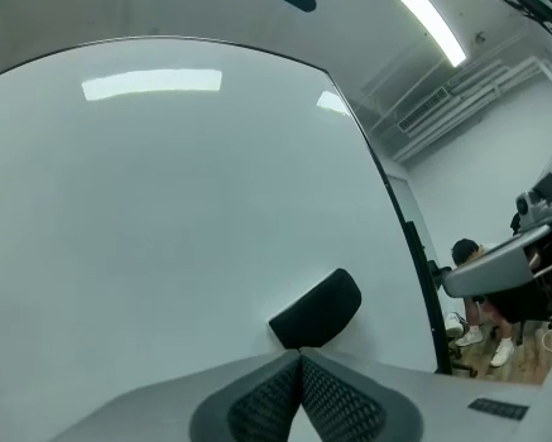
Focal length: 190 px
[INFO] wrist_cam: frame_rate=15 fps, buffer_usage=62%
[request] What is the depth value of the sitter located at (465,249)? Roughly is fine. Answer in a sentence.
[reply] I'd estimate 120 cm.
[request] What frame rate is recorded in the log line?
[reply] 15 fps
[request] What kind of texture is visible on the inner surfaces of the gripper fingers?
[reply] The inner surfaces have a fine, textured grid-like pattern.
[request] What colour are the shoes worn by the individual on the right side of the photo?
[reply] The shoes are white.
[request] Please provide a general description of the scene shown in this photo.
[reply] The photo shows a large white board filling most of the view, with a dark block-like object against it just beyond the tips of a two-fingered gripper. To the right, a person is seated in a room with a wood-look floor, partly hidden behind some equipment. A bright light and pipes or ducts can be seen overhead.
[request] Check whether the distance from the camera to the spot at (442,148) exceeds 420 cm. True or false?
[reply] False
